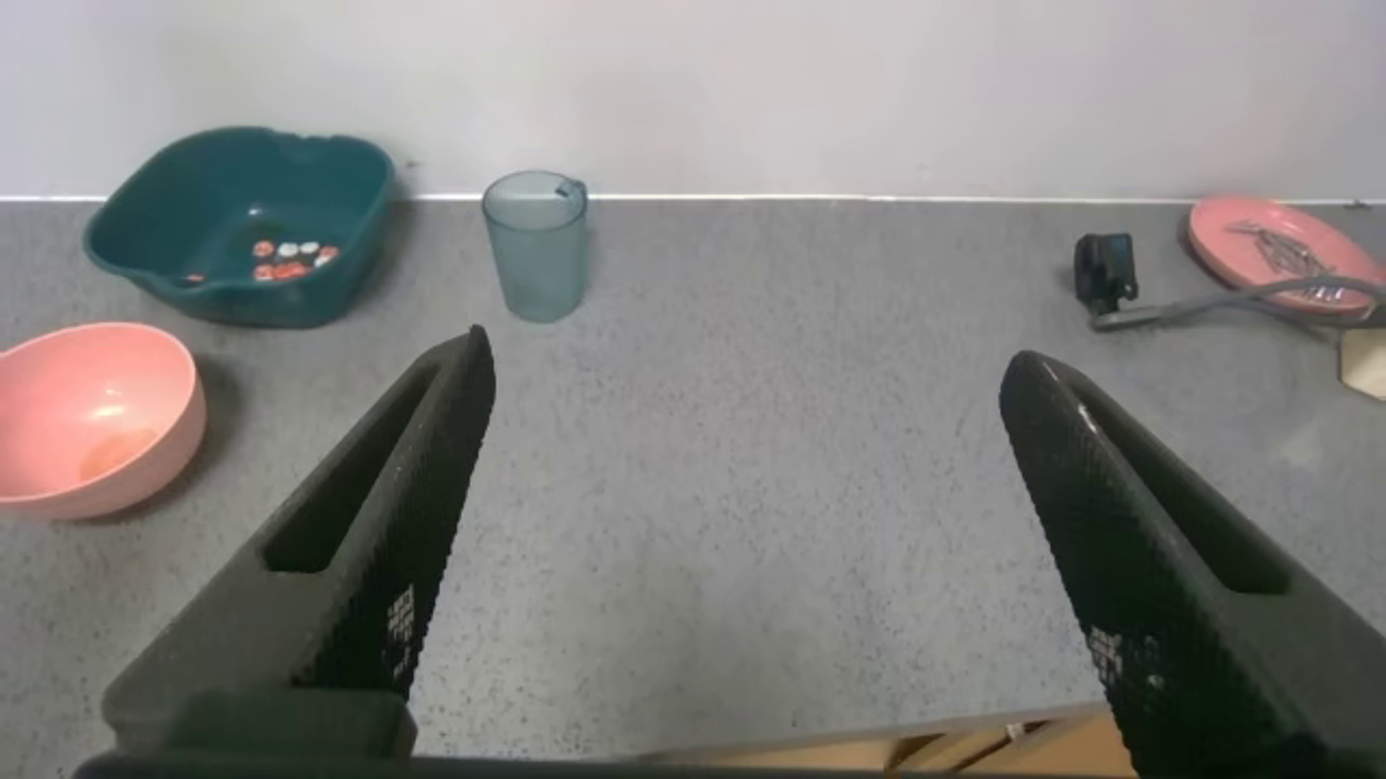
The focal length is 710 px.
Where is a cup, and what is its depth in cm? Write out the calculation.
Pixel: (533, 245)
Edge pixels: (534, 172), (534, 321)
Span in pixels = 321 - 172 = 149 px
Physical span ≈ 12.8 cm
Depth = focal length * physical span / span in pixels = 710 * 12.8 / 149 = 61.0 cm
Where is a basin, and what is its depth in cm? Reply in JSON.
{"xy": [152, 206], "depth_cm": 59.7}
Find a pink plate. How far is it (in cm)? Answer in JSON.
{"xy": [1278, 239], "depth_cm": 80.5}
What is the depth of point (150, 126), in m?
0.649
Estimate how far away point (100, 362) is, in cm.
50.2
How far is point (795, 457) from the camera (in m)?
0.568
